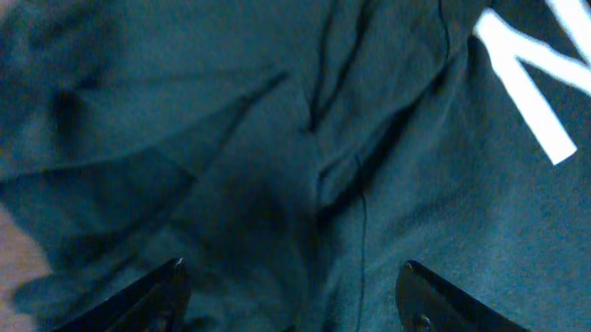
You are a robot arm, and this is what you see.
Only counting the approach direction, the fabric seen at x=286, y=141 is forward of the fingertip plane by six centimetres.
